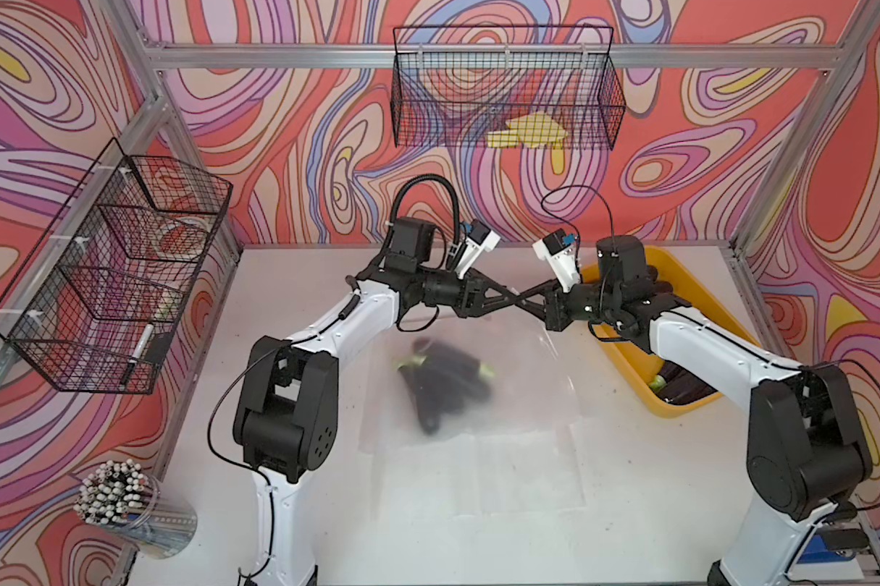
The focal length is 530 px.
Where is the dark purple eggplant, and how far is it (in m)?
(426, 376), 0.957 m
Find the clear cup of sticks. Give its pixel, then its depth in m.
(122, 495), 0.695 m
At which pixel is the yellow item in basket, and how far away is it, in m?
(531, 131), 0.928 m
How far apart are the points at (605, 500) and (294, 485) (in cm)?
52.2
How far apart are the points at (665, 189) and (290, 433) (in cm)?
95.0
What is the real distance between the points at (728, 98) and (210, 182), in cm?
94.1
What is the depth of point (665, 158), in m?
1.098
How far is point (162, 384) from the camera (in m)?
0.986
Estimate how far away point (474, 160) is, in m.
1.101
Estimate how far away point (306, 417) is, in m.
0.537
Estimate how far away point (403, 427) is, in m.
0.934
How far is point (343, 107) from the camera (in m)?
1.008
